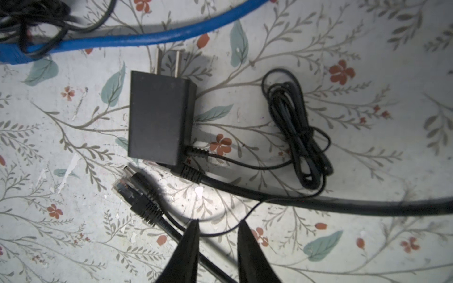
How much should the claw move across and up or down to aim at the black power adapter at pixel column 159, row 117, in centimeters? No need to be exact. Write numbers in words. three centimetres to the left, six centimetres up
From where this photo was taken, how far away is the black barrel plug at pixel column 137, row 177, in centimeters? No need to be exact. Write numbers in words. twelve centimetres
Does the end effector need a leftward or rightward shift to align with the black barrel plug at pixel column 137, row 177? left
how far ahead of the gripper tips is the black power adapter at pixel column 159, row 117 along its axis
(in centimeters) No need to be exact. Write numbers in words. three centimetres
